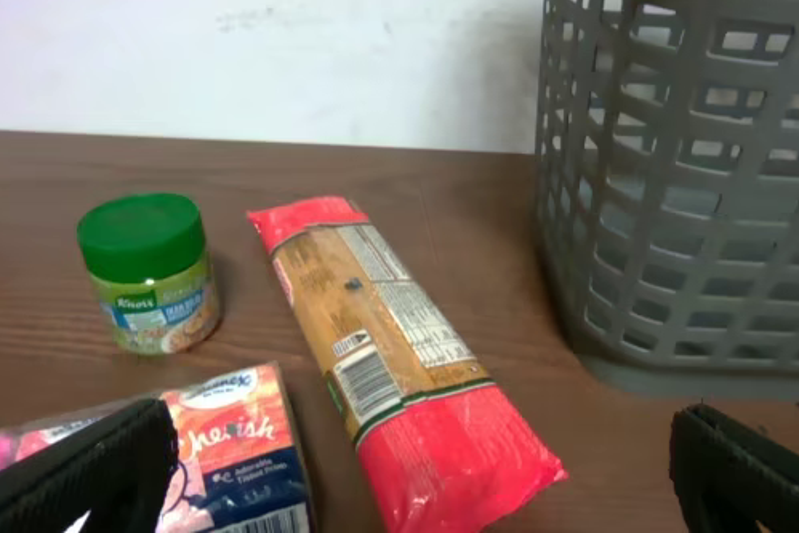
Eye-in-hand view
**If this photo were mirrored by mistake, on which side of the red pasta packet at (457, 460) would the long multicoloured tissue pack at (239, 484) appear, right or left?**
right

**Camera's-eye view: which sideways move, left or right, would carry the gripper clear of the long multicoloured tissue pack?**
right

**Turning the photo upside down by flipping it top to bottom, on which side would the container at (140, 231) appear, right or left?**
left

